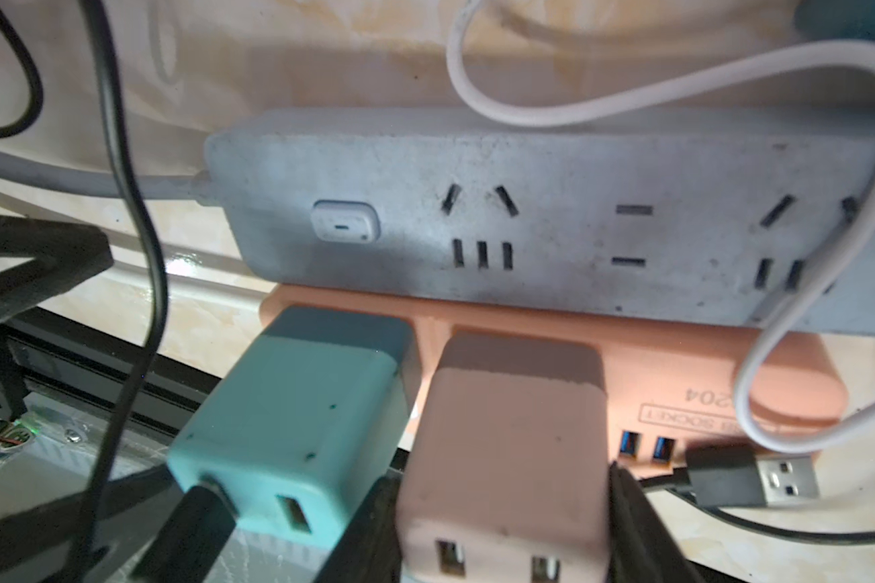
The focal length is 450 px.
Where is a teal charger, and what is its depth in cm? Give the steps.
Location: (297, 408)
Edges: (235, 365), (385, 471)
Size in the image = √((385 − 235)² + (471 − 365)²) = 184 px
Physical size ≈ 4.4 cm
Distance = focal length × physical size / size in the image = 450 × 4.4 / 184 = 10.8 cm
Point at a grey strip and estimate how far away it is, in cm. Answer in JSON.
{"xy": [563, 171], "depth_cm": 10.1}
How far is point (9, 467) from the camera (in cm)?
31.4
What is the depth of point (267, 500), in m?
0.10
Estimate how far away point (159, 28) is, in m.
0.13
